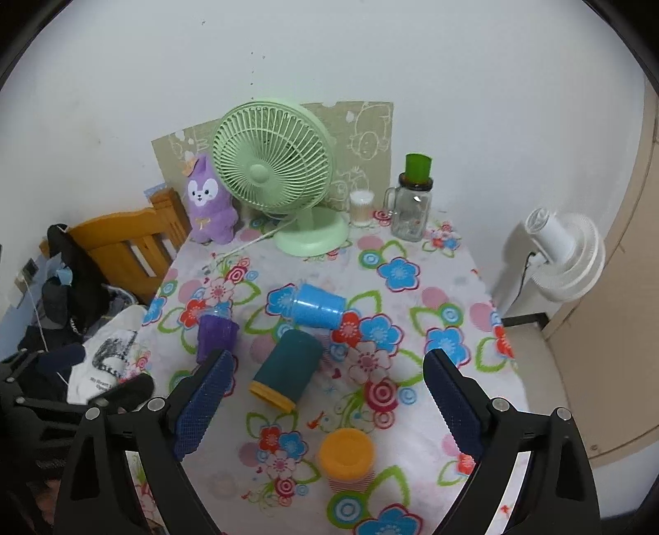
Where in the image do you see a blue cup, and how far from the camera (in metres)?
(317, 305), 0.376 metres

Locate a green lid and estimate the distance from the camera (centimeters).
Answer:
(418, 168), 43.0 centimeters

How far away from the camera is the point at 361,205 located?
55.0 centimetres

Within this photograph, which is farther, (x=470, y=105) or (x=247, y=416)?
(x=470, y=105)

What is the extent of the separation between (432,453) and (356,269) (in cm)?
35.8

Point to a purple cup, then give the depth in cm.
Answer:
(216,336), 34.8 cm

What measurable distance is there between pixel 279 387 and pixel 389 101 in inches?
22.83

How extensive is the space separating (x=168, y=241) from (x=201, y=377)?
797 mm

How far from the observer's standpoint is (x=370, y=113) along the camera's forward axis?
0.464 metres

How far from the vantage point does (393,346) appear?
1.244ft

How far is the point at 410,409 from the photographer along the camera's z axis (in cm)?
30.7

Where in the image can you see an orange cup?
(346,453)

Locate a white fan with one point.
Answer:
(564,255)

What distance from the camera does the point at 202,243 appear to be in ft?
1.989

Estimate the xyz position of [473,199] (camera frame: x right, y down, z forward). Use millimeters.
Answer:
(413, -233, 606)

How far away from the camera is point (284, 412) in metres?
0.320

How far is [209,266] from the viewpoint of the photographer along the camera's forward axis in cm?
53.8

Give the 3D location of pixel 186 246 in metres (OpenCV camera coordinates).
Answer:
(-0.380, -0.094, 0.605)

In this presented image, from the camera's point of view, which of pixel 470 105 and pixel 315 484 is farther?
pixel 470 105

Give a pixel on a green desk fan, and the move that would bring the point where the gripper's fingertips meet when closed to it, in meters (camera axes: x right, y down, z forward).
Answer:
(276,173), offset (-0.077, -0.199, 0.223)

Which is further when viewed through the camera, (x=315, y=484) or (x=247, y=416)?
(x=247, y=416)

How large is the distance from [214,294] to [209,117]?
0.413 metres

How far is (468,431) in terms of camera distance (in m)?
0.065
